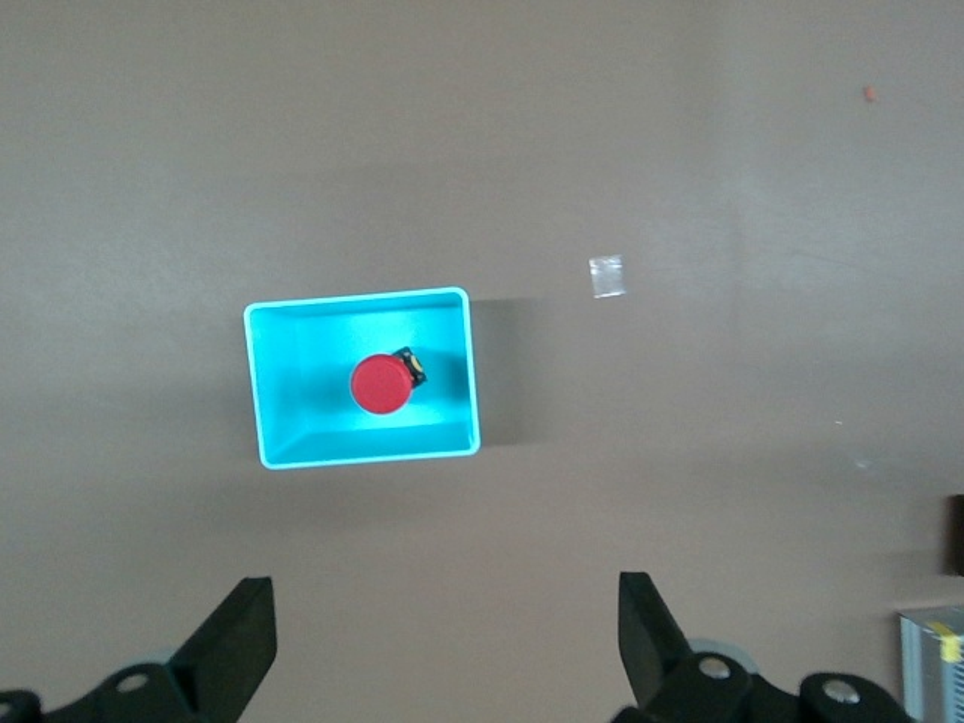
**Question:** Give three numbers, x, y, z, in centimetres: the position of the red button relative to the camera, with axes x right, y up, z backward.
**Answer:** (-6.5, -0.6, -36.6)

